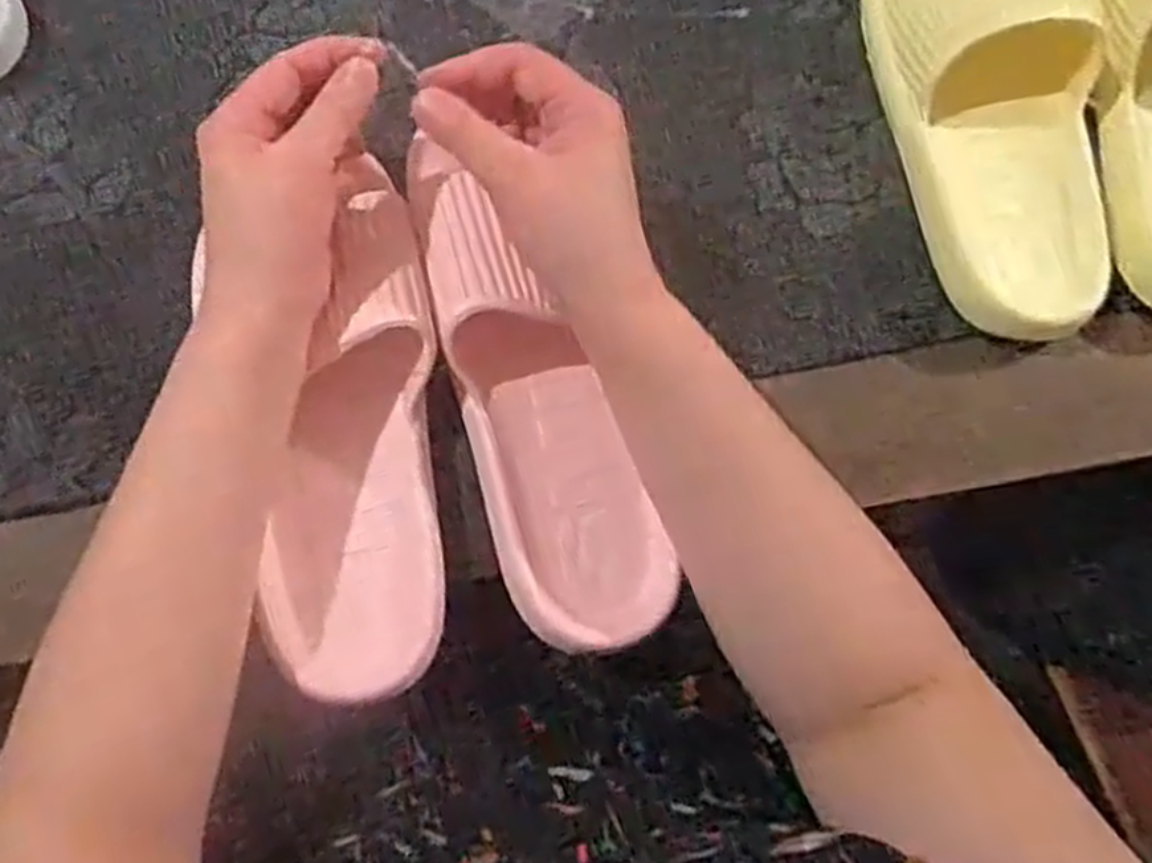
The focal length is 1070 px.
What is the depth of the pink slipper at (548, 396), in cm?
49.1
